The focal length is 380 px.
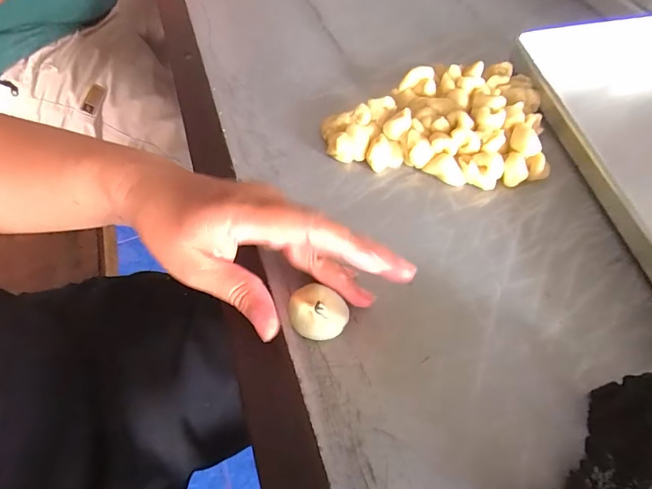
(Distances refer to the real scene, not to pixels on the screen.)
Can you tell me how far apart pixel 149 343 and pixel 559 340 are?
34.4 cm

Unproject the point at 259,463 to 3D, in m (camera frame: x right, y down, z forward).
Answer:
(-0.038, 0.125, 0.215)

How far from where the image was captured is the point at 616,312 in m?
0.259

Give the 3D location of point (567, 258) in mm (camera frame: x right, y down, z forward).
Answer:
(183, 11, 286)

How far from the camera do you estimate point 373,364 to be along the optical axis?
24.7cm

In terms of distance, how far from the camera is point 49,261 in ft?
1.937

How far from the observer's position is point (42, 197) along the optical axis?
0.258 metres

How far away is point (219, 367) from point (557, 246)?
0.318 metres

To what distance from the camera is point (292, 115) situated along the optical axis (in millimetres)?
374

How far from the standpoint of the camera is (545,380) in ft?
0.786

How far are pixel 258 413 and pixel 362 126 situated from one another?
24.7cm

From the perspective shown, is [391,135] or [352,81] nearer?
[391,135]

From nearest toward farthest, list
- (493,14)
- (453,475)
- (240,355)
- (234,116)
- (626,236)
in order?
(453,475)
(240,355)
(626,236)
(234,116)
(493,14)

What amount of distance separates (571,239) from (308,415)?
23.8 cm

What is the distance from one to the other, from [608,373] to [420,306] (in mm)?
121

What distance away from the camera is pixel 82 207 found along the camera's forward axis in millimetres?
255

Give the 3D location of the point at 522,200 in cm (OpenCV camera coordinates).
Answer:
(16.3, -3.6, 31.4)

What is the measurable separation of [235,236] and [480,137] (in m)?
0.223

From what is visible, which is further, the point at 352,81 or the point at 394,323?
the point at 352,81

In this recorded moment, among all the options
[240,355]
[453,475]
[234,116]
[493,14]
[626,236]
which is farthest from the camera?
[493,14]

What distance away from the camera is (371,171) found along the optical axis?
33.6 centimetres

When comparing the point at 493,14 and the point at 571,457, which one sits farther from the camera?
the point at 493,14

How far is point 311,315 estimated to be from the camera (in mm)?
242
